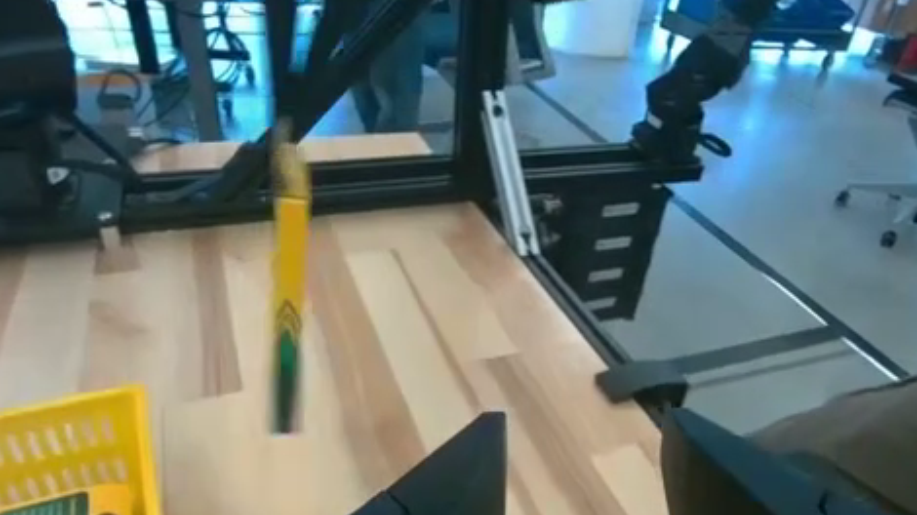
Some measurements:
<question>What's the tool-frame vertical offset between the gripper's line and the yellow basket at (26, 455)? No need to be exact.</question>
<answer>96 millimeters down.</answer>
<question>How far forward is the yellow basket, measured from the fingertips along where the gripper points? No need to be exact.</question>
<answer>149 millimeters.</answer>
